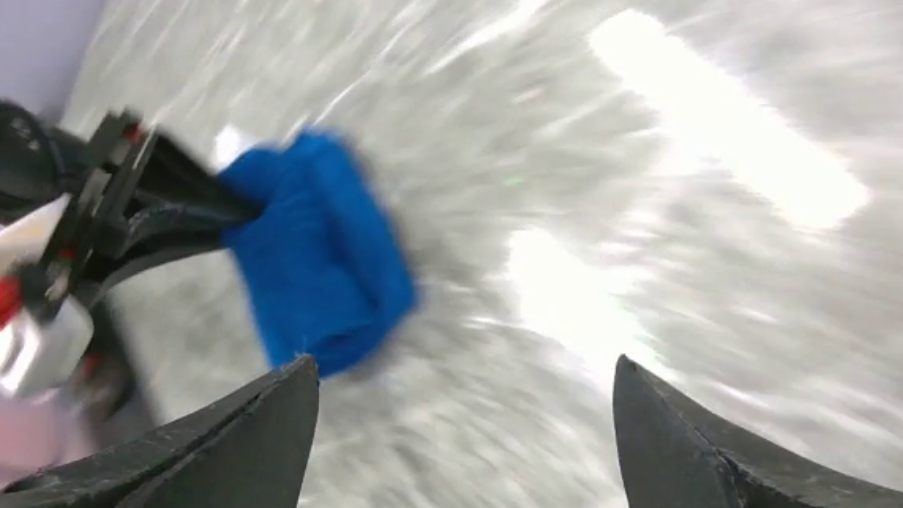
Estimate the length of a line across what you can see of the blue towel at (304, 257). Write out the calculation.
Physical span ≈ 9.5 cm
Endpoints: (244, 281), (387, 224)
Apparent span = √((387 − 244)² + (281 − 224)²) = 154 px
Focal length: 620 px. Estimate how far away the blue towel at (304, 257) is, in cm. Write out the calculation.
Distance from the camera = focal length × physical span ÷ apparent span = 620 × 9.5 ÷ 154 = 38.2 cm
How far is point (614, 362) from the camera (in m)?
0.287
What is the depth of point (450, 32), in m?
0.351
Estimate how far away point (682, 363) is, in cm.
26.8
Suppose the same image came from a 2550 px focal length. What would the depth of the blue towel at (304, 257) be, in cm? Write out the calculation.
Distance from the camera = focal length × physical span ÷ apparent span = 2550 × 9.5 ÷ 154 = 157.3 cm
